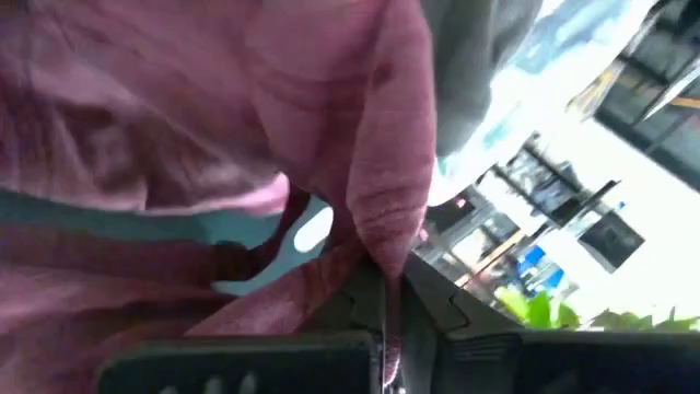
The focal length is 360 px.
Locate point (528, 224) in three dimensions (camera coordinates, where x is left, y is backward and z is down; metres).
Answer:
(-1.630, -3.355, 0.242)

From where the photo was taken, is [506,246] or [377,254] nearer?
[377,254]

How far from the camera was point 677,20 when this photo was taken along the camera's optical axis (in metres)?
2.865

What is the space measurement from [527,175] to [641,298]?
1.418 m

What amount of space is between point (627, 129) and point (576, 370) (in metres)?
4.578

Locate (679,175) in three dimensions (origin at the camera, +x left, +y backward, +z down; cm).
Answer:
(-313.4, -341.4, -23.0)

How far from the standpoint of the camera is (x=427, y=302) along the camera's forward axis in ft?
0.227

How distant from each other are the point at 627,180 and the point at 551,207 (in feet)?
2.768

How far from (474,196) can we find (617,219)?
55.51 inches

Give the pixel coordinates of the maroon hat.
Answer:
(220, 131)

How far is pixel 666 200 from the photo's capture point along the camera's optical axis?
332.1 cm

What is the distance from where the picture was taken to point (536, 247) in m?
3.267

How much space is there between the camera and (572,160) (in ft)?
11.912

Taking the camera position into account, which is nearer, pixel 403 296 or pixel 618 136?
pixel 403 296

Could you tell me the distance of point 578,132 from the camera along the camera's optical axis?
378.1cm

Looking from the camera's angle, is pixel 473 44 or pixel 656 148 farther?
pixel 656 148

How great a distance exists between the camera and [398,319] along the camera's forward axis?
0.088 meters

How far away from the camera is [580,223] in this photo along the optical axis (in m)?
3.324
